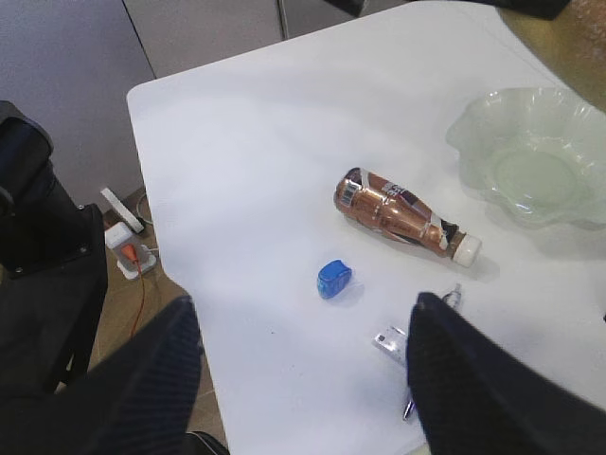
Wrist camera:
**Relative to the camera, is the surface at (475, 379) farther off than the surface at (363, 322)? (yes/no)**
no

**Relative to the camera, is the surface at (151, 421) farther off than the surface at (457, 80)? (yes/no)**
no

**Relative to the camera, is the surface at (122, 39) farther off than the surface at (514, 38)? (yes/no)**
yes

